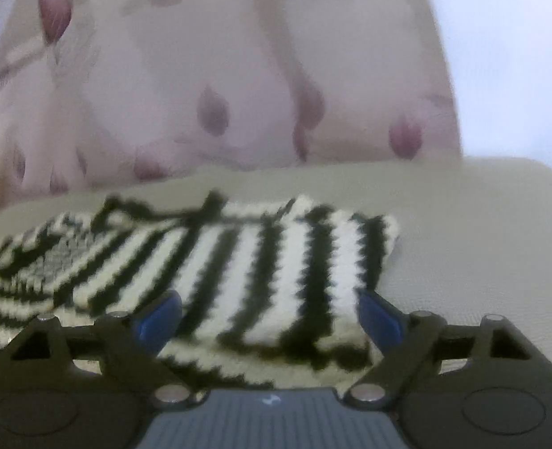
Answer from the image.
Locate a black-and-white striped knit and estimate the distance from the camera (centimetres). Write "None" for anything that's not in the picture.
257,276, 22 cm
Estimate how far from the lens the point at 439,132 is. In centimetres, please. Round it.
About 46 cm from the camera.
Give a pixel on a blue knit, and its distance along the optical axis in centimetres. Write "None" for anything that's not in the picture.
None
